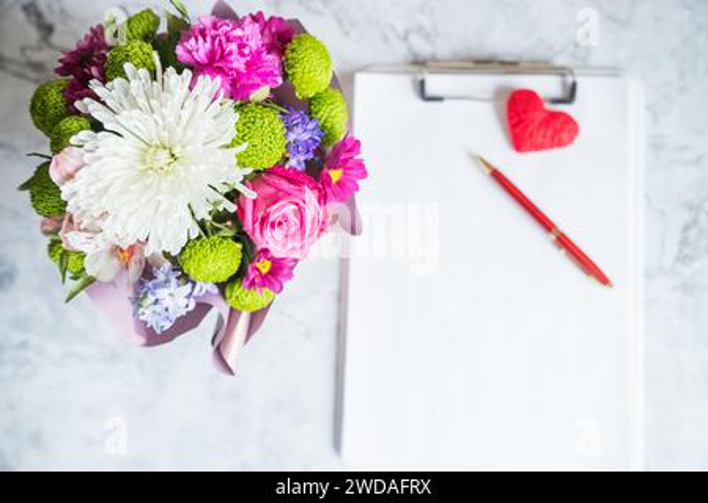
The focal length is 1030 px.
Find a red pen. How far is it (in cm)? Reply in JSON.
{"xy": [548, 225], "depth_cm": 81.3}
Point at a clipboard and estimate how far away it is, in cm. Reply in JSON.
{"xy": [493, 275], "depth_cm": 82.4}
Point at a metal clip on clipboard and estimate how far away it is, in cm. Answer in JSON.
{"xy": [497, 69], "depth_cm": 82.2}
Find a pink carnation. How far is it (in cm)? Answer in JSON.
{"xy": [232, 55], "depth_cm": 61.6}
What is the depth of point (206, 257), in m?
0.636
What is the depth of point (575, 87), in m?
0.815
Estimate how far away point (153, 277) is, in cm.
67.3
